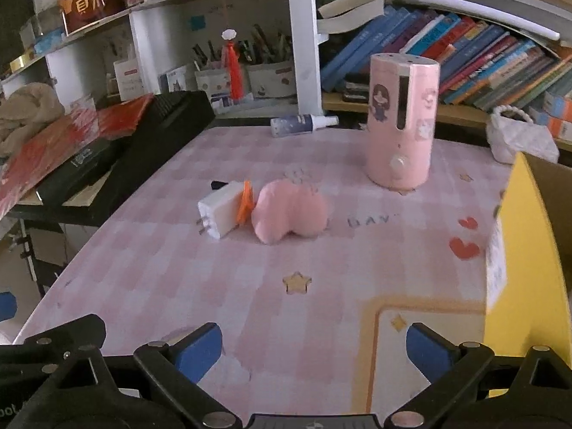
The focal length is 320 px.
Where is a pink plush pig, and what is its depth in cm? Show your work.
Position in the image: (286, 206)
Edge pixels: (251, 216), (326, 203)
Apparent size = √((326 − 251)² + (216 − 203)²) = 76 px
Real size ≈ 7.7 cm
Depth = focal length × real size / apparent size = 320 × 7.7 / 76 = 32.4 cm
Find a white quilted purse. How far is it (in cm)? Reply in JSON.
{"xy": [508, 137], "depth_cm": 42.6}
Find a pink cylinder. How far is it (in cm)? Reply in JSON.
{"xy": [404, 83], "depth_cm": 30.2}
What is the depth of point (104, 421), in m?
0.048
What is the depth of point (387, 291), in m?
0.282
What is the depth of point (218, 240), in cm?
34.5
